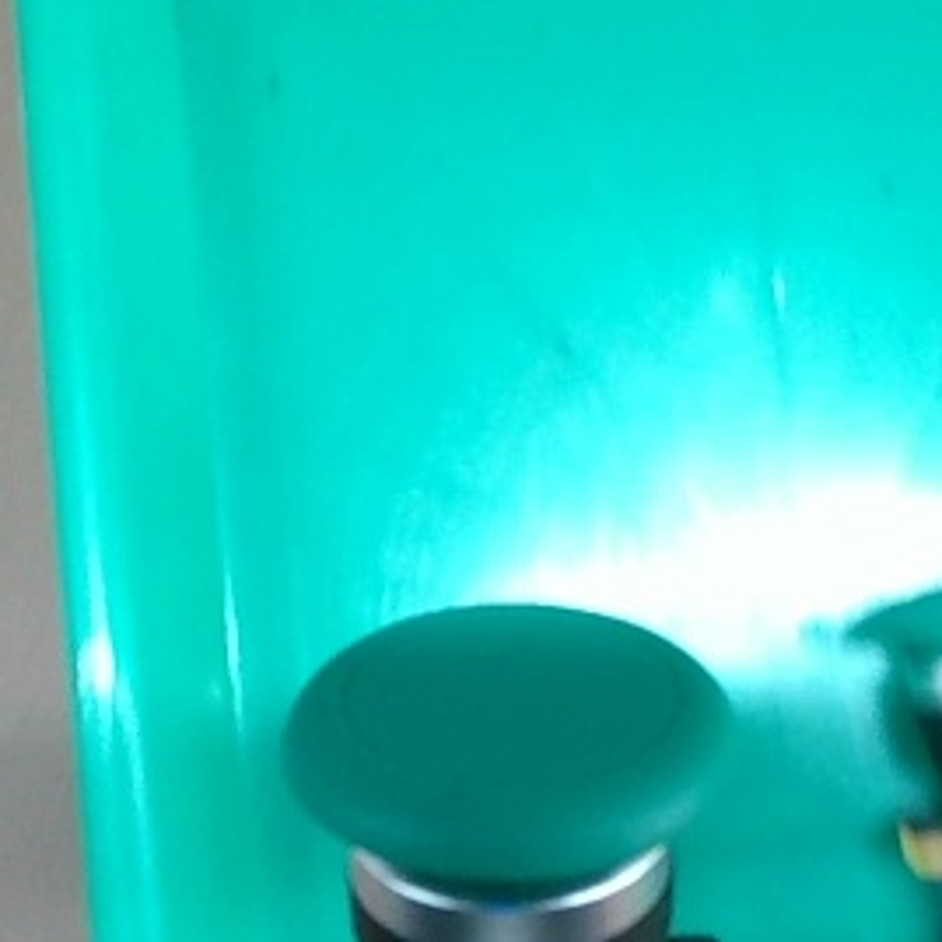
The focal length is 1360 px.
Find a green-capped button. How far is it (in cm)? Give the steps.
Pixel: (495, 747)
Endpoints: (285, 739), (711, 758)
Size in pixels = √((711 − 285)² + (758 − 739)²) = 426 px
Real size ≈ 3.8 cm
Distance from the camera = focal length × real size ÷ size in pixels = 1360 × 3.8 ÷ 426 = 12.1 cm
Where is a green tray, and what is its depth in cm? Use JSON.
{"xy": [723, 197], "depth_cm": 25.0}
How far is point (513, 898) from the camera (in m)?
0.113
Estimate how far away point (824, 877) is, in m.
0.244
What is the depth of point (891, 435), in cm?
24.7
